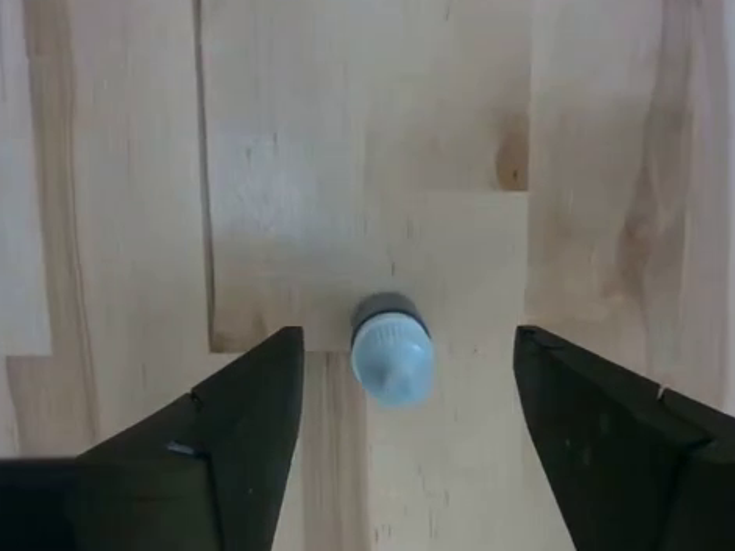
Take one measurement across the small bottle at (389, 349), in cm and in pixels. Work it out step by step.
True size ≈ 1.7 cm
Edge pixels: (351, 349), (433, 349)
Size in pixels = 433 − 351 = 82 px
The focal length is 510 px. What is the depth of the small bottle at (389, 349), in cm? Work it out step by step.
Depth = focal length × true size / size in pixels = 510 × 1.7 / 82 = 10.6 cm
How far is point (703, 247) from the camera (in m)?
0.14
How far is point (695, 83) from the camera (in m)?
0.13
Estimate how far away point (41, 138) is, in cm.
13.3
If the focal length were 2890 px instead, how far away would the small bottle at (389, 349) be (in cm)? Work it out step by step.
Depth = focal length × true size / size in pixels = 2890 × 1.7 / 82 = 59.9 cm
